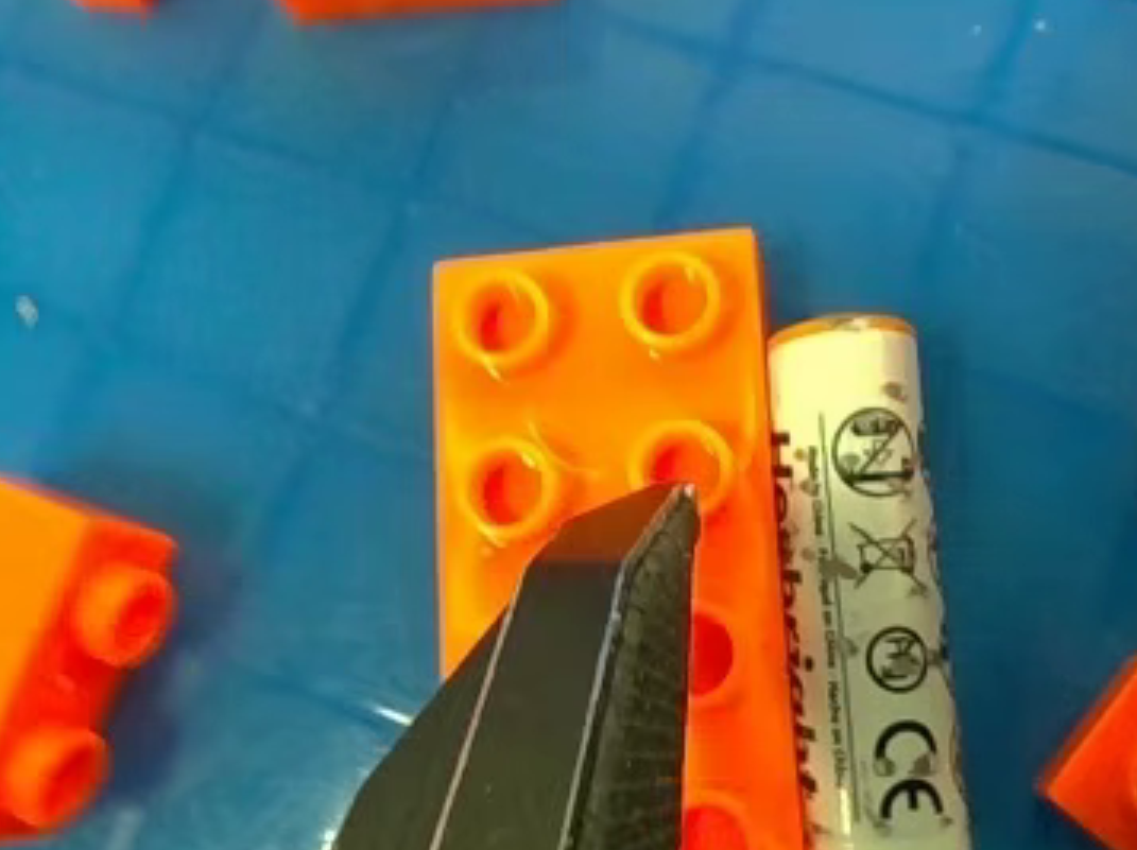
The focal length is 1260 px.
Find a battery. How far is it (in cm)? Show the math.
Pixel: (861, 577)
Opposite edges: (784, 608), (942, 590)
Span in pixels = √((942 - 784)² + (608 - 590)²) = 159 px
True span ≈ 1.4 cm
Depth = focal length · true span / span in pixels = 1260 · 1.4 / 159 = 11.1 cm
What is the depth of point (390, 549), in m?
0.129
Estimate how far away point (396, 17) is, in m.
0.144
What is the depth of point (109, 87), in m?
0.147
